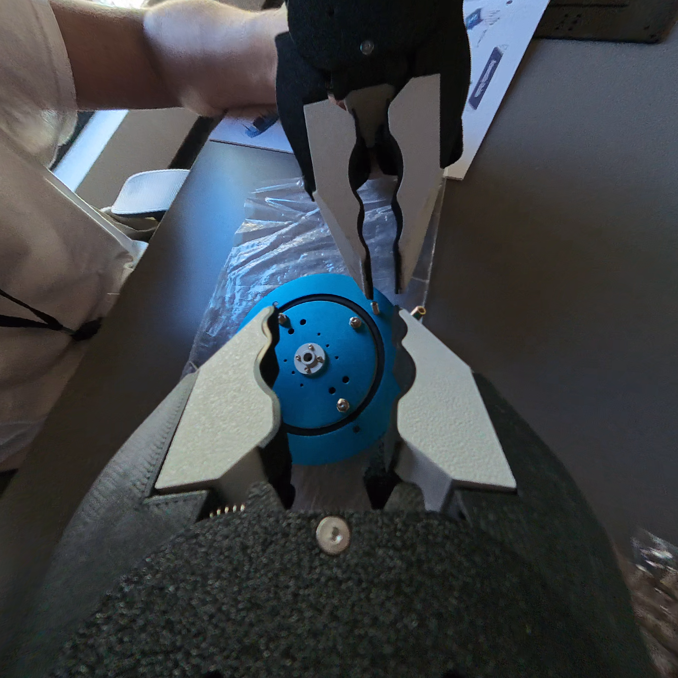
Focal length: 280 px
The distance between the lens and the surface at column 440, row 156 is 14 centimetres.
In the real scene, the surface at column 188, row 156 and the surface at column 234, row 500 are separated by 207 centimetres, point to point.
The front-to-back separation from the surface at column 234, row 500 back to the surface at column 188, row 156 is 156 centimetres.
